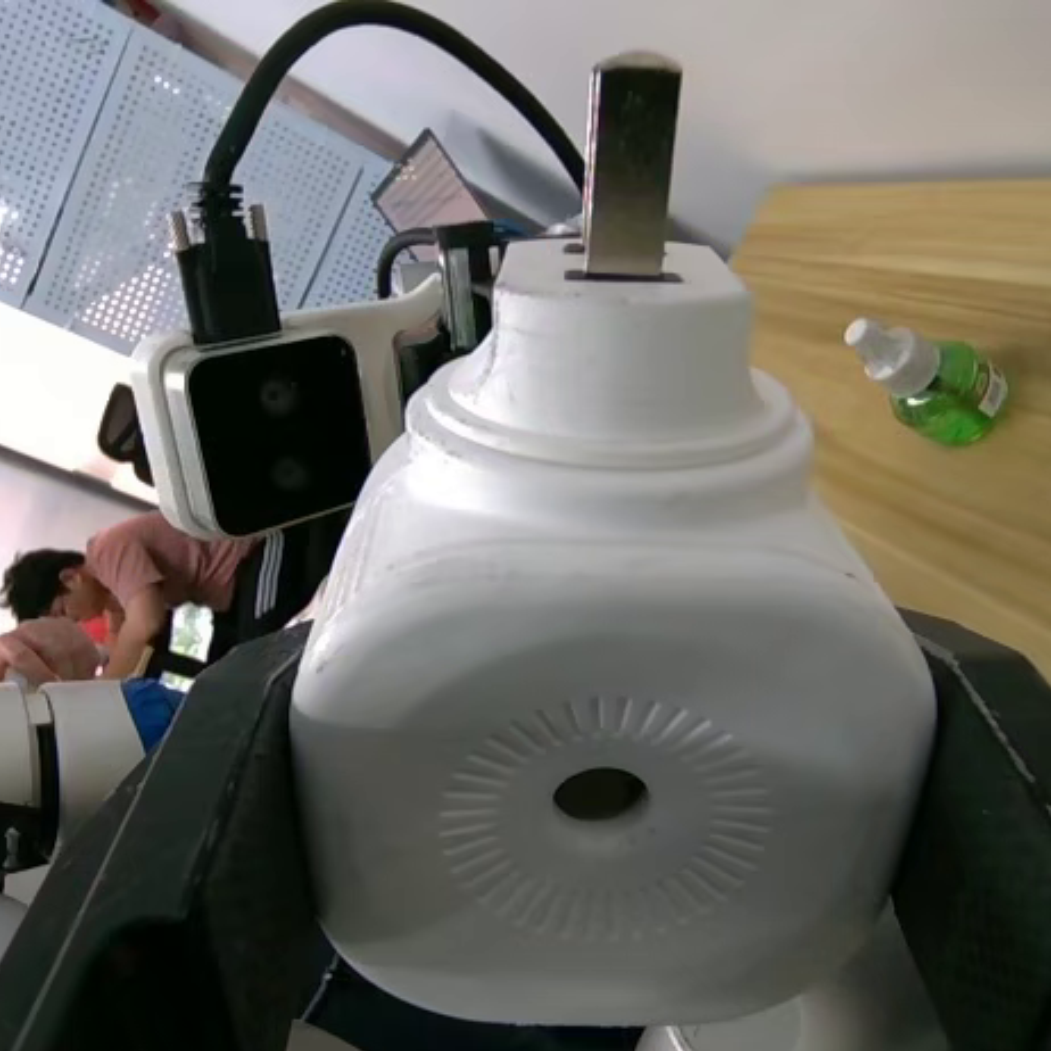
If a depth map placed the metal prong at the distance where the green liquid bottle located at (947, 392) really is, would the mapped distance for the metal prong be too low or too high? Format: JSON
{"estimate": "too high"}
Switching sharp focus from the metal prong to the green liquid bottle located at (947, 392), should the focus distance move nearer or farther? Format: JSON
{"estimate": "farther"}
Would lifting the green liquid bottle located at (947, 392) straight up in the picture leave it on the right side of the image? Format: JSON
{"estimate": "yes"}
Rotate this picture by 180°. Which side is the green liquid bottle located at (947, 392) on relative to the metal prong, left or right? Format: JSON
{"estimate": "left"}
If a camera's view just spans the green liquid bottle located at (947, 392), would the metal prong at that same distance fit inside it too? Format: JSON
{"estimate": "yes"}
